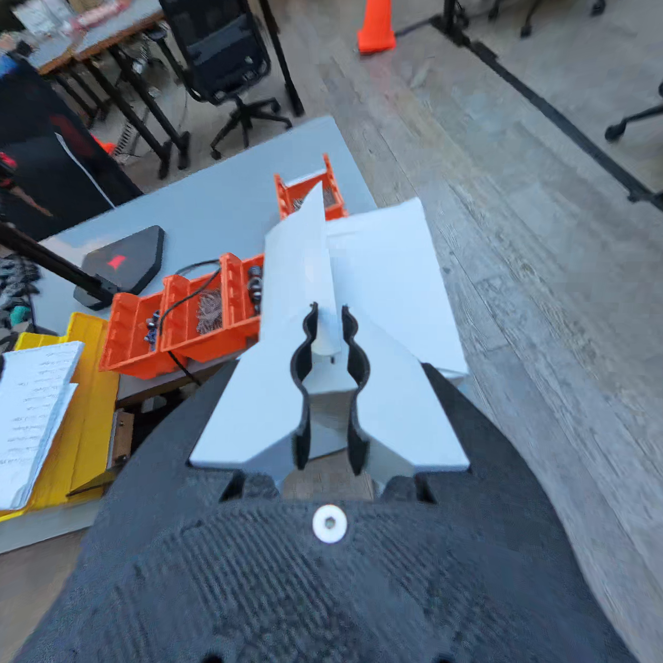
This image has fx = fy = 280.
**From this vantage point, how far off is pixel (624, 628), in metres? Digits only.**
0.695

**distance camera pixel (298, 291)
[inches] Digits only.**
6.9

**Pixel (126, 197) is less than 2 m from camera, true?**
Yes.

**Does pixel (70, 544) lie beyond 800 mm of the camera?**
Yes.

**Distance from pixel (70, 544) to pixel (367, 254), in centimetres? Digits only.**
176.8

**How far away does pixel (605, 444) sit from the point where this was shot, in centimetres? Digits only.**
85.4

